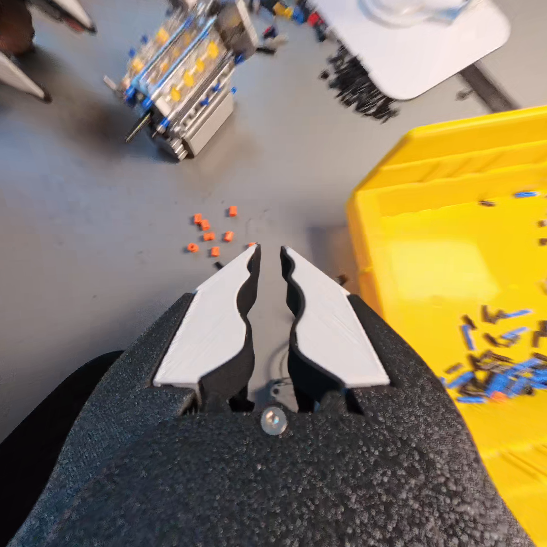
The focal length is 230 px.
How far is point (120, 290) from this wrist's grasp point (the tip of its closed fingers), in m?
0.164

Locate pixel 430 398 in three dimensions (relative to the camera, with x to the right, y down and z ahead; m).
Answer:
(0.041, 0.033, 0.060)

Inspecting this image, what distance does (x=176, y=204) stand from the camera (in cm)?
23.3

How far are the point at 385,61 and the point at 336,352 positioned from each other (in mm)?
330

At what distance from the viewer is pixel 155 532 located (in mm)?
38

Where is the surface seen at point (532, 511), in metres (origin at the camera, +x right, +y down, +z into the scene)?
(0.127, 0.117, 0.113)

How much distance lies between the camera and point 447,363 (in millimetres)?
206

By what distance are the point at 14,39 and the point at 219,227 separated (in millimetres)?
265

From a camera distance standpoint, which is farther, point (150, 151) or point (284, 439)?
point (150, 151)

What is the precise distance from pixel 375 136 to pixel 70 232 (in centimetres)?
32.8

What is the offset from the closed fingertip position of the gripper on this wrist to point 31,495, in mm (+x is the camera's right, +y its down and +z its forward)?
(-185, 184, 23)

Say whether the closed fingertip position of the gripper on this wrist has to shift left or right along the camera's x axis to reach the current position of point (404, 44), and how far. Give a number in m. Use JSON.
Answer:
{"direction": "right", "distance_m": 0.145}

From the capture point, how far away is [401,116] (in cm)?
24.7

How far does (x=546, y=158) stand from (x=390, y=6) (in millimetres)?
231

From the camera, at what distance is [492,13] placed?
26.0 centimetres

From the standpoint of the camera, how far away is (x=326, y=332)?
0.079m

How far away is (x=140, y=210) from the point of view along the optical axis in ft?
0.760

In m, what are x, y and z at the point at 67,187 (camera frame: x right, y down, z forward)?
(-0.210, -0.087, 0.234)

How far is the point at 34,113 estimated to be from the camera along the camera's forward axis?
24.6cm

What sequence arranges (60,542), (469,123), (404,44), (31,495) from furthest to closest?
(404,44) → (31,495) → (469,123) → (60,542)

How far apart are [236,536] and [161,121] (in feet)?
0.824

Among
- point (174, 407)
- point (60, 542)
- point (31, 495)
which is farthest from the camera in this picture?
point (31, 495)

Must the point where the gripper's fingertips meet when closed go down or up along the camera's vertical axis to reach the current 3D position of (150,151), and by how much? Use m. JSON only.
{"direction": "up", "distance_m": 0.113}

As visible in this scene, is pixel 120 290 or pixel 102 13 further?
pixel 102 13

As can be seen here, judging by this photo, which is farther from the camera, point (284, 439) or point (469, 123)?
point (469, 123)

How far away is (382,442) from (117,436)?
59 millimetres

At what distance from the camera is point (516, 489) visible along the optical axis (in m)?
0.125
